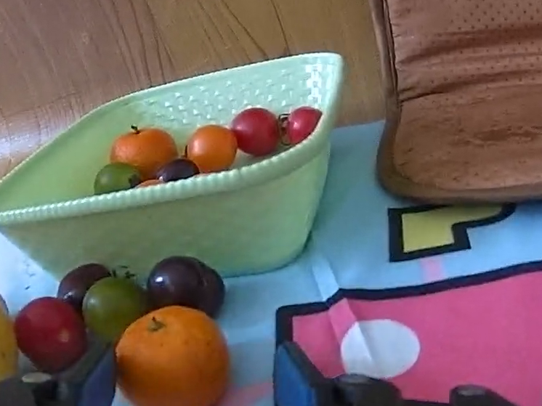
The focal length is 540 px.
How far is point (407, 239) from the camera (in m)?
0.20
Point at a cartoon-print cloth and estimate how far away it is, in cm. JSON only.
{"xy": [531, 341], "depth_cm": 13.7}
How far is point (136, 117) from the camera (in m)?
0.36
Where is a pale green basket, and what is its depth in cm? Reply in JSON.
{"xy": [160, 232], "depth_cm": 20.6}
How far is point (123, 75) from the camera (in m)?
0.41
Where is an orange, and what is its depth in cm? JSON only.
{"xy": [172, 361], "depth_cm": 15.4}
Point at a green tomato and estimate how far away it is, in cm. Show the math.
Position in the image: (114, 306)
Edge pixels: (87, 328), (137, 283)
Span in the image = sqrt((137 - 87)^2 + (328 - 283)^2) = 67 px
Physical span ≈ 2.6 cm
Depth = focal length * physical span / span in the image = 540 * 2.6 / 67 = 21.0 cm
